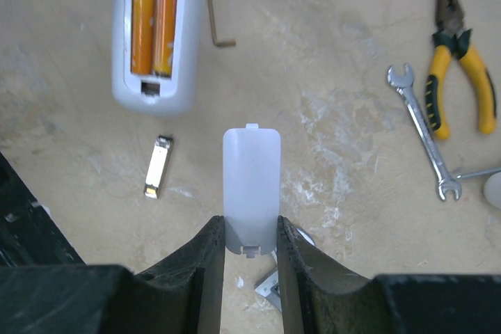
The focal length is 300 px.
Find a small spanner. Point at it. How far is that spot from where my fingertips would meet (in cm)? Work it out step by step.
Where the fingertips would meet: at (252, 224), depth ≈ 14.8 cm
Small spanner: at (401, 81), depth ≈ 27.9 cm
Forward = object depth - fingertip depth = 27.9 - 14.8 = 13.1 cm
Right of the fingertips ≈ 13.7 cm
Down from the fingertips ≈ -10.9 cm
Distance = √(forward² + right² + down²) = √(13.1² + 13.7² + (-10.9)²) = 21.9 cm
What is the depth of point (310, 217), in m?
0.283
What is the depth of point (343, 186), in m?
0.283
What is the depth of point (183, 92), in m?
0.168
